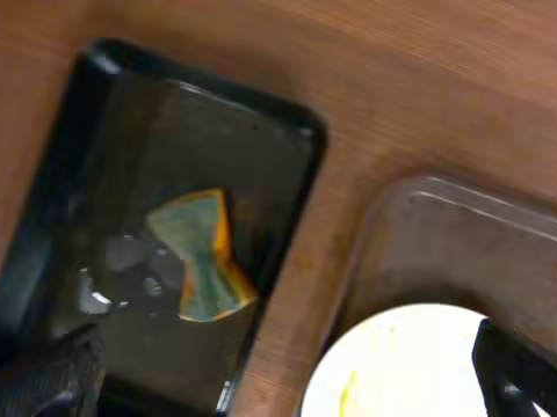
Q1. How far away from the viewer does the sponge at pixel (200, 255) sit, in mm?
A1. ~277 millimetres.

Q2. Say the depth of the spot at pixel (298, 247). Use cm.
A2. ~30 centimetres.

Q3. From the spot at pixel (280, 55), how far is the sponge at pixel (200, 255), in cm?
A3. ~17 centimetres.

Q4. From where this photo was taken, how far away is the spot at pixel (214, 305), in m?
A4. ~0.27 metres.

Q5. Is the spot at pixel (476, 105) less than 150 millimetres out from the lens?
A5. No.

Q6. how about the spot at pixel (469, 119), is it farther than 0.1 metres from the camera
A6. Yes.

